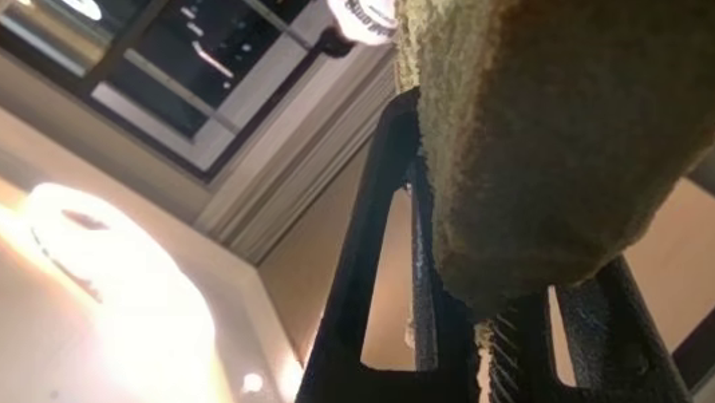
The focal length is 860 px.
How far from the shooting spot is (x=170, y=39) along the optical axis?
4.867 metres

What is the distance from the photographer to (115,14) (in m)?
4.701

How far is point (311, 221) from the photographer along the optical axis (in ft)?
16.989

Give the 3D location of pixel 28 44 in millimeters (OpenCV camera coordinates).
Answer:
(-1767, -848, 4655)

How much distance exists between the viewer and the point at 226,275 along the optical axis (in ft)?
17.037

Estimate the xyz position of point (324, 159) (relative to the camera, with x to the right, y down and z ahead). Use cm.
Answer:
(-19.3, -25.5, 517.7)

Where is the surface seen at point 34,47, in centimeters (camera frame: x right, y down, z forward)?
(-174.3, -83.6, 466.9)

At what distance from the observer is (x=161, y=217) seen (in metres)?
5.087

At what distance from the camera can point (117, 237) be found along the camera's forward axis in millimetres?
3164

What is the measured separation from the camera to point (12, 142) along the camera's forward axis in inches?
177.76

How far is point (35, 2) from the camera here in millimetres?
4555

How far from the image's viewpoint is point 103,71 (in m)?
4.848
